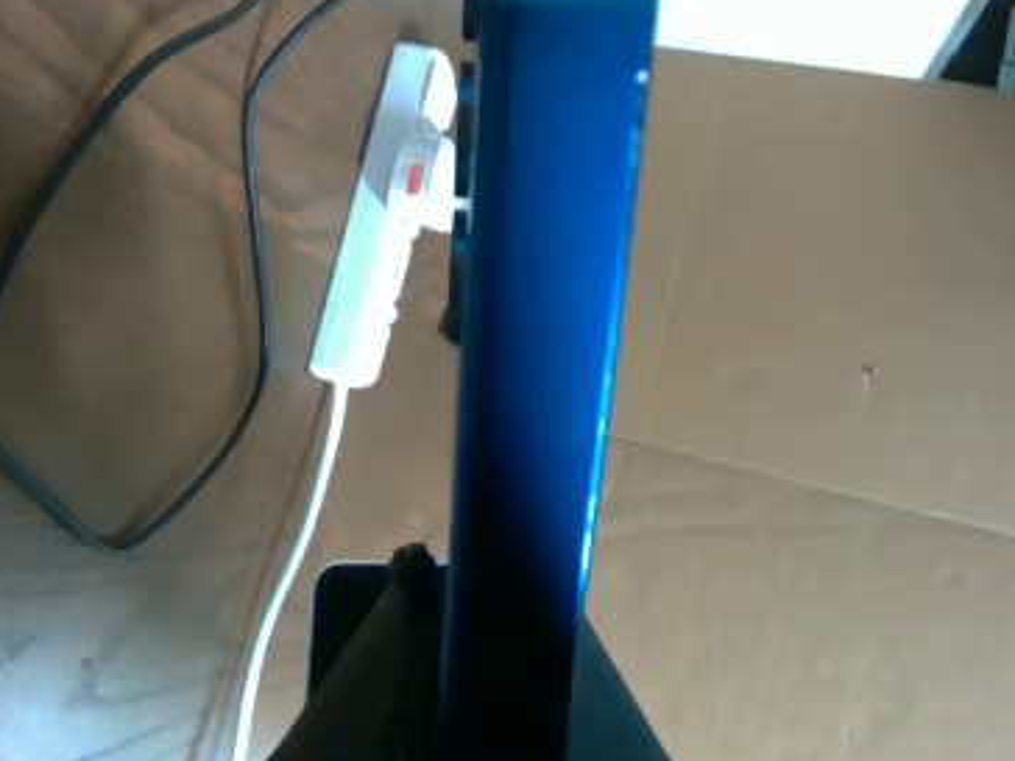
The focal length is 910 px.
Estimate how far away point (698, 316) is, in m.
0.93
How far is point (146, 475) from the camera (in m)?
0.39
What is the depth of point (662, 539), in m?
0.90
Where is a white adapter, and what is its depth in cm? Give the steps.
Location: (405, 188)
Endpoints: (356, 386), (442, 55)
Size in pixels = √((442 − 356)² + (386 − 55)²) = 342 px
Physical size ≈ 20.5 cm
Distance from the camera = focal length × physical size / size in pixels = 910 × 20.5 / 342 = 54.5 cm
